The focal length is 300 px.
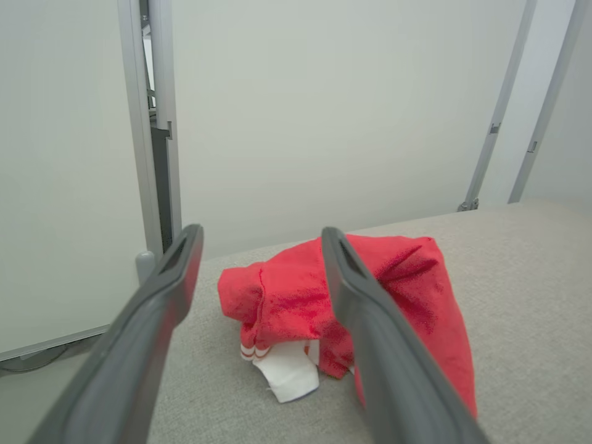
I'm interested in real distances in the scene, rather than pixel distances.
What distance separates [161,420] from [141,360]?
20.3 cm

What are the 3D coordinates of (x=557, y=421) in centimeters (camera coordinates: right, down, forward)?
(18.6, 14.2, 22.2)

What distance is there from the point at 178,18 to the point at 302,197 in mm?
460

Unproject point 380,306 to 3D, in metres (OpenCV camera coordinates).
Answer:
(0.021, 0.021, 0.077)

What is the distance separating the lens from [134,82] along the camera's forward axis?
1.567 feet

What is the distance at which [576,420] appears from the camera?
0.729 feet

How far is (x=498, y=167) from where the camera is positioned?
1.142m

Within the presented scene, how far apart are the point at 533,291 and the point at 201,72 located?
591mm

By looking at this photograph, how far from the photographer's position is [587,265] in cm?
43.9

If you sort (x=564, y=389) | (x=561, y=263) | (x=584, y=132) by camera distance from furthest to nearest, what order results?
(x=584, y=132), (x=561, y=263), (x=564, y=389)

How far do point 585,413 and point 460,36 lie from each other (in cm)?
91.3

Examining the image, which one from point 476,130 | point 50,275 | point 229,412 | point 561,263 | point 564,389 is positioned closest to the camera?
point 229,412

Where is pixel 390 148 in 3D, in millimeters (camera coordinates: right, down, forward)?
(263, -207, 873)

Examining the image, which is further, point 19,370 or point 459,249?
point 19,370

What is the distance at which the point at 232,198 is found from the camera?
0.673 metres

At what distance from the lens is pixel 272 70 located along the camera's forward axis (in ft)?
1.965

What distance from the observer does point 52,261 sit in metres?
0.508

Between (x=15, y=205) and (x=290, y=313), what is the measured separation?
52.5cm

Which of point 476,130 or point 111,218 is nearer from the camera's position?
point 111,218

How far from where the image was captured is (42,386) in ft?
1.803

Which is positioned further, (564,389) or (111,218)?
(111,218)

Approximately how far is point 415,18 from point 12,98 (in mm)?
839

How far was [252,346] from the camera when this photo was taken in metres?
0.219
